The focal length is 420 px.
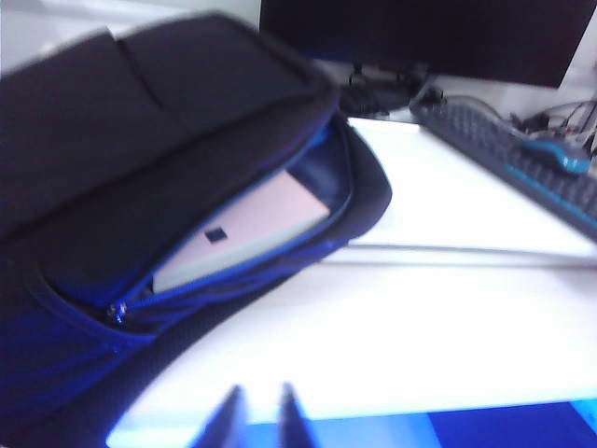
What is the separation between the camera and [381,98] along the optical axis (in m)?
0.754

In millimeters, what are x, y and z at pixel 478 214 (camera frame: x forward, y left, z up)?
(519, -211, 13)

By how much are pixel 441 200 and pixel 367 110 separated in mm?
272

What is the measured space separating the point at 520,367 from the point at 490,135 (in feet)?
1.291

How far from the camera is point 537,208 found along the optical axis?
0.556m

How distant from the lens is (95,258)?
0.251m

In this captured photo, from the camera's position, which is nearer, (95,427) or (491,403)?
(95,427)

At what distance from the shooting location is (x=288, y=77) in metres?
0.344

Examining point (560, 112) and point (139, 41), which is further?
point (560, 112)

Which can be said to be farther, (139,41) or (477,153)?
(477,153)

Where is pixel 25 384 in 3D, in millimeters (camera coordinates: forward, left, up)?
(253, 168, -95)

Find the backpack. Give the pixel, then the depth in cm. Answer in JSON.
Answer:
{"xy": [140, 122], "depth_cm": 30.0}

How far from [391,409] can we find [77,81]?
1.200 ft

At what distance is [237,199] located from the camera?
0.267 metres

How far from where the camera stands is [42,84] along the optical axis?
332mm

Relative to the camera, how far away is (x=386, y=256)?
48.0cm

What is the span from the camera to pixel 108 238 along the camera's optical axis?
25.5cm

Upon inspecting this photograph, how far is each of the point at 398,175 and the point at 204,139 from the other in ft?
1.102

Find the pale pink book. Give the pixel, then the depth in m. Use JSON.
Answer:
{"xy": [251, 230], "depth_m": 0.350}
